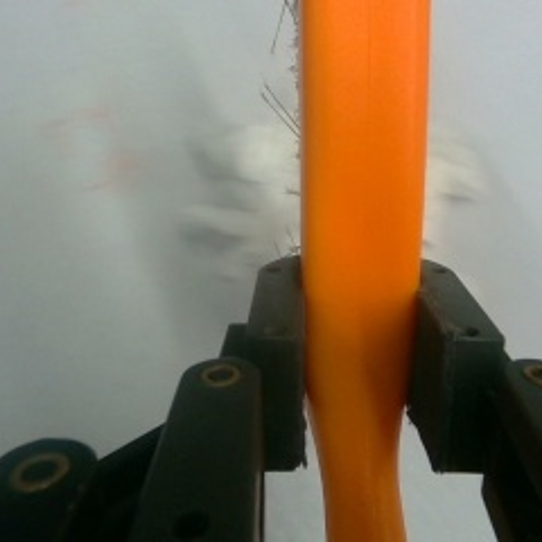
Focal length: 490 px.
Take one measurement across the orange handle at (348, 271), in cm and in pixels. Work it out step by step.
Real span: about 2.1 cm
Opposite edges: (303, 271), (418, 271)
Span in pixels = 418 - 303 = 115 px
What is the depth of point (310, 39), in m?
0.081
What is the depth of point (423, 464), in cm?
20.6
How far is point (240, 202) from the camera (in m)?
0.235
